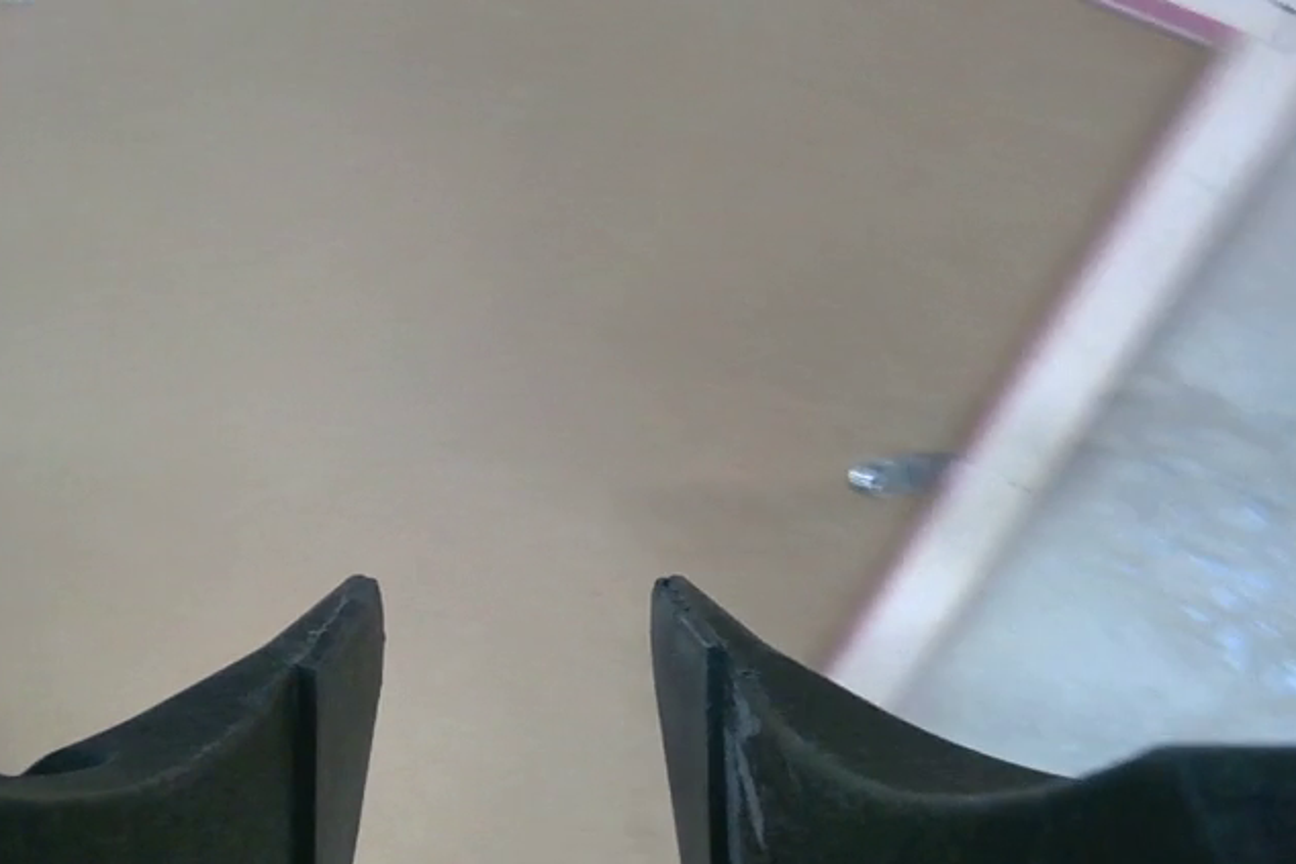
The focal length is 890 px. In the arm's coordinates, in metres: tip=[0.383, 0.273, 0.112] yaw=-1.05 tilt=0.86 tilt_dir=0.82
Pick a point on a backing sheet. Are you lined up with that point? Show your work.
Backing sheet: pixel (460, 307)
Going straight down, the gripper lands at: (632, 534)
Error right in the picture ≈ -0.047 m
Error up in the picture ≈ 0.060 m
Picture right, in the arm's axes = (cos(yaw), sin(yaw)) = (cos(-1.05), sin(-1.05)) = (0.498, -0.867)
Picture up, in the arm's axes = (-sin(yaw), cos(yaw)) = (0.867, 0.498)
Move = error right · picture right + error up · picture up = -0.047 · (0.498, -0.867) + 0.060 · (0.867, 0.498) = (0.029, 0.071) m
New position = tip + move = (0.383, 0.273) + (0.029, 0.071) = (0.412, 0.344) m
Distance to move = √(0.029² + 0.071²) = 0.077 m
Lined up (within 0.02 m)? 0.077 ≥ 0.02, so no
